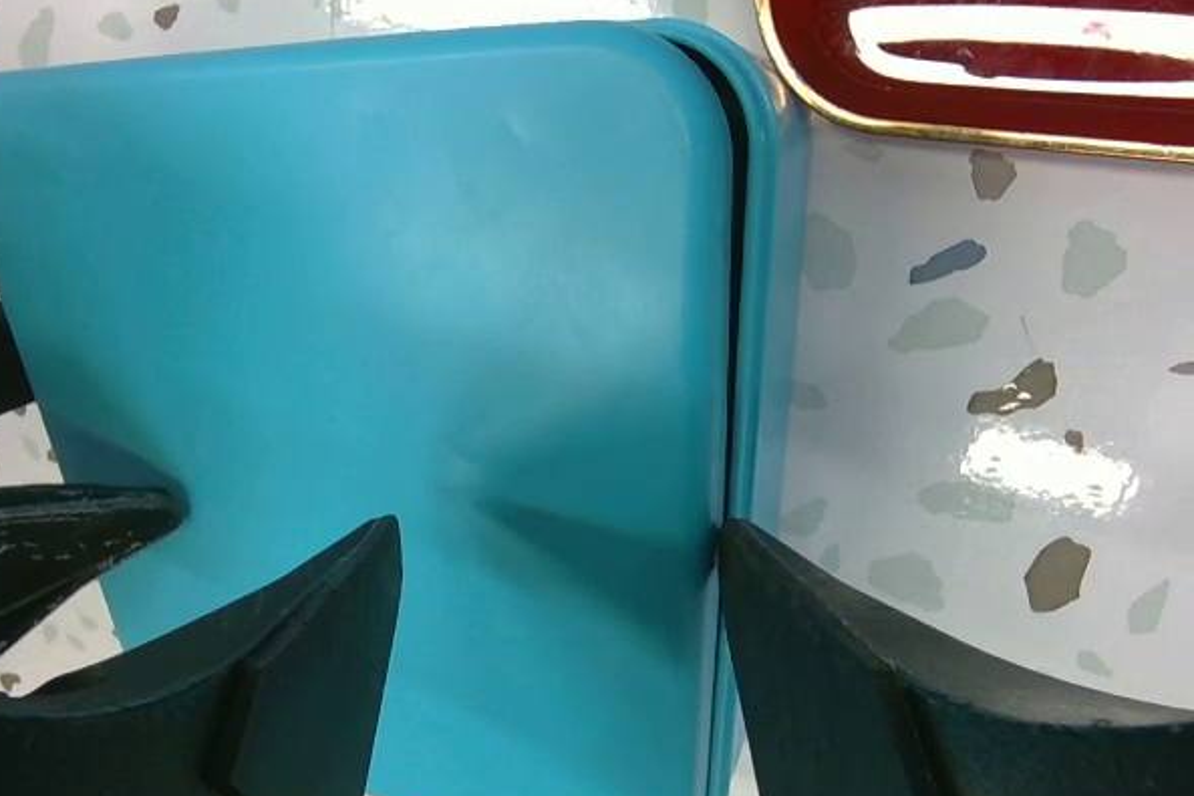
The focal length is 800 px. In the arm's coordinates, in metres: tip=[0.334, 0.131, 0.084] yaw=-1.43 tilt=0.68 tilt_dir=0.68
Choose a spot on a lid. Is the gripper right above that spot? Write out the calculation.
Lid: pixel (349, 351)
Spot straight below the gripper: (568, 529)
Offset right in the image ≈ -0.048 m
Offset up in the image ≈ 0.031 m
Image right, in the arm's axes = (cos(yaw), sin(yaw)) = (cos(-1.43), sin(-1.43)) = (0.140, -0.990)
Image up, in the arm's axes = (-sin(yaw), cos(yaw)) = (0.990, 0.140)
Move = offset right * image right + offset up * image up = -0.048 * (0.140, -0.990) + 0.031 * (0.990, 0.140) = (0.024, 0.052) m
Goal = tip + move = (0.334, 0.131) + (0.024, 0.052) = (0.358, 0.183) m
Length of the move = sqrt(0.024^2 + 0.052^2) = 0.057 m
Lined up (within 0.02 m)? 0.057 >= 0.02, so no
